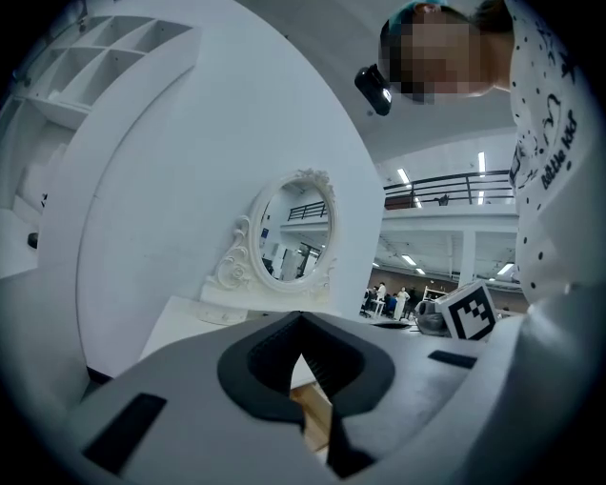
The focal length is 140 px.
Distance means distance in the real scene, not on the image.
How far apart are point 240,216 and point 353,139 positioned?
1.097 metres

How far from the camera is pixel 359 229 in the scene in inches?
42.28

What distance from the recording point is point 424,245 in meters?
3.362

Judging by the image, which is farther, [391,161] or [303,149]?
[391,161]

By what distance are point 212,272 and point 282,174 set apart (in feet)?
1.837

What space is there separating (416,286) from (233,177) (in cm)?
690.7

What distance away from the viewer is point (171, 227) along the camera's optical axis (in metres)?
0.448

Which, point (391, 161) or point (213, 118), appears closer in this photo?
point (213, 118)

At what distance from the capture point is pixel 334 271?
91.6 cm

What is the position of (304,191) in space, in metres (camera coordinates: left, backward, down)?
(-0.008, -0.785, -0.291)

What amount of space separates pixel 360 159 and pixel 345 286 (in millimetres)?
1036

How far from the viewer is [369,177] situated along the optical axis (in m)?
1.151

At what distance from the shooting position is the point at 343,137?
941 mm

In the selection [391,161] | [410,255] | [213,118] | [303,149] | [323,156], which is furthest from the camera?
[410,255]

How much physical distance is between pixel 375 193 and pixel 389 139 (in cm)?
385.3

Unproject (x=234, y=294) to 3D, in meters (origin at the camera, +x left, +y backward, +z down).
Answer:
(0.284, -0.549, 0.220)

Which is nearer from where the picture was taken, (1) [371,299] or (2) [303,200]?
(2) [303,200]

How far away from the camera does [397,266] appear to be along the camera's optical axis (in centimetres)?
523.0

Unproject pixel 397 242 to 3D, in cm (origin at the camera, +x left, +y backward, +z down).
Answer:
(-285.3, -389.5, 0.2)

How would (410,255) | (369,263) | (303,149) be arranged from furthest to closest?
(410,255) → (369,263) → (303,149)

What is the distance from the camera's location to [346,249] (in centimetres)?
98.3

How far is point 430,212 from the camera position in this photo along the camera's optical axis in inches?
89.03

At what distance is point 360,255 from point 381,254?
444.3 cm
